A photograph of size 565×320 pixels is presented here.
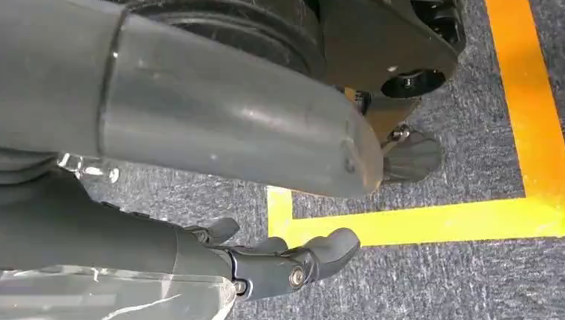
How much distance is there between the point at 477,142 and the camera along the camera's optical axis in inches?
20.73

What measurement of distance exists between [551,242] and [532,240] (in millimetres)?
21

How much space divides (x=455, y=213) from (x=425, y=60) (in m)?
0.385

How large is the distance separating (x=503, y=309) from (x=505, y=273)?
5.1 centimetres

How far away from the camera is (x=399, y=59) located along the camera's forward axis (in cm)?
21.6

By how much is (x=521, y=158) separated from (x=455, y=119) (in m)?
0.112

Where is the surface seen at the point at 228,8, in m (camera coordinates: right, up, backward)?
(-0.019, 0.053, -0.111)

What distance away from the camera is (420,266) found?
535mm

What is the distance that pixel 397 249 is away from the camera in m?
0.558

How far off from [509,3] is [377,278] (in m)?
0.518

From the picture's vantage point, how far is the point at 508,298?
0.472m

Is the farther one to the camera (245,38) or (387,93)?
(387,93)

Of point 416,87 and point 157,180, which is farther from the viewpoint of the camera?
point 157,180

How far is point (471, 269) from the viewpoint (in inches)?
19.67

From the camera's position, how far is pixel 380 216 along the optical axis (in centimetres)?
58.1

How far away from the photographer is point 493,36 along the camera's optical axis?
0.544 metres

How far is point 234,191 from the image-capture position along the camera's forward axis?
0.747 meters

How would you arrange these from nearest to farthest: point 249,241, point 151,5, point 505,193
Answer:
point 151,5 → point 505,193 → point 249,241

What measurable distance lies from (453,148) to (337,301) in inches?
13.25

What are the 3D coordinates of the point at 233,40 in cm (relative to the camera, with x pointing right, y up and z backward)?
(-1.9, 4.5, -12.0)

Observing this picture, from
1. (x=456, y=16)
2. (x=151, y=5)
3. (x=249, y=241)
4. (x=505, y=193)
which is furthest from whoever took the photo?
(x=249, y=241)

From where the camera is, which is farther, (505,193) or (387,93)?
(505,193)

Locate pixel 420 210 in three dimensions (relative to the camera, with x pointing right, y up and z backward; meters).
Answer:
(0.233, -0.086, -0.550)
